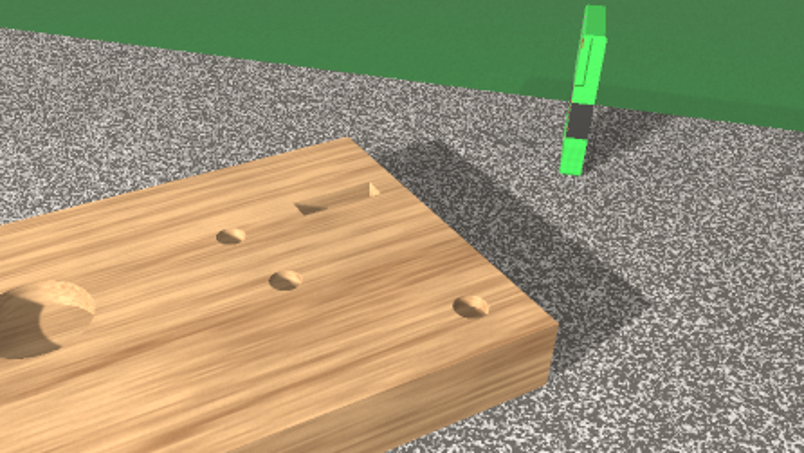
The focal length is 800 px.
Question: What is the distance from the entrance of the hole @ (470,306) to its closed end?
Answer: 0.004 m

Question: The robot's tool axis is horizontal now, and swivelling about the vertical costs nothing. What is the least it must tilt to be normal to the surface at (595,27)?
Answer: 89°

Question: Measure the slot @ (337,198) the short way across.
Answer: 0.009 m

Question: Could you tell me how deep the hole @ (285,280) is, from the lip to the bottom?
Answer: 0.004 m

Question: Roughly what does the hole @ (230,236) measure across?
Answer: 0.010 m

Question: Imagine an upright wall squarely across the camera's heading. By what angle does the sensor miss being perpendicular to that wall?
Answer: 56°

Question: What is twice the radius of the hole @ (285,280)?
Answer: 0.010 m

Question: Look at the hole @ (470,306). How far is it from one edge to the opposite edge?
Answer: 0.011 m

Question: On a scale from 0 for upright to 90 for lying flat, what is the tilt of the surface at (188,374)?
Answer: 90°

